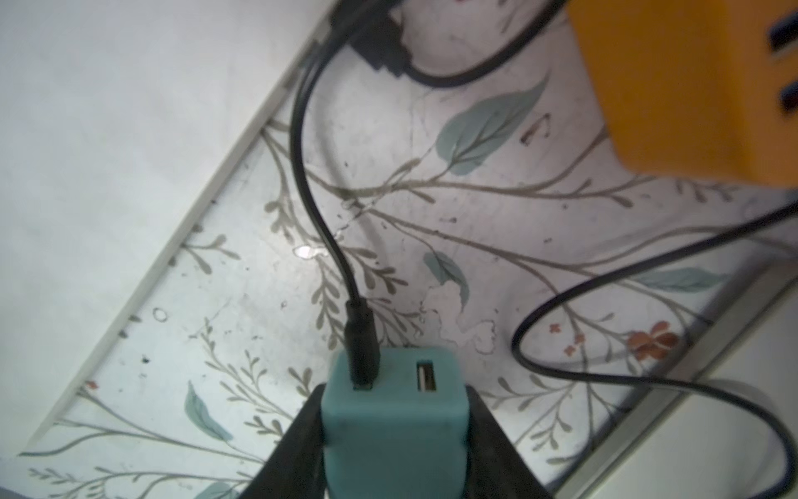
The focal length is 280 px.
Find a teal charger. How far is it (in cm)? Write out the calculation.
Pixel: (395, 427)
Edge pixels: (322, 423), (468, 423)
Span in pixels = 468 - 322 = 146 px
Real span ≈ 3.9 cm
Distance = focal length * real span / span in pixels = 280 * 3.9 / 146 = 7.5 cm
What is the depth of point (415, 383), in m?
0.08
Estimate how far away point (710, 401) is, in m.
0.09
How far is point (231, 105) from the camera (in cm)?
6.2
